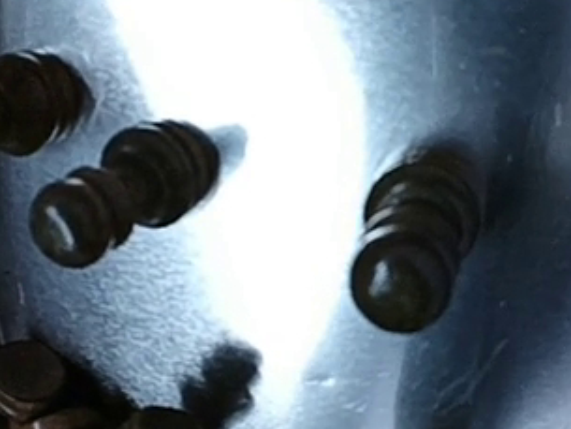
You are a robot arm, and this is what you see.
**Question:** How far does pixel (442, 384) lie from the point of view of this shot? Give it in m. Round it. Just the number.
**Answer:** 0.09

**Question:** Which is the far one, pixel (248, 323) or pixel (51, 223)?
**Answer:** pixel (248, 323)

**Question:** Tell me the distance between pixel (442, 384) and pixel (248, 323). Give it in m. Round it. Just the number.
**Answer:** 0.03

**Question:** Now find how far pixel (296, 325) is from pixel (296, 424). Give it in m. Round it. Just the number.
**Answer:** 0.02

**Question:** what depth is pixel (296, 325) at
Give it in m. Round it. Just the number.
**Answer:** 0.10

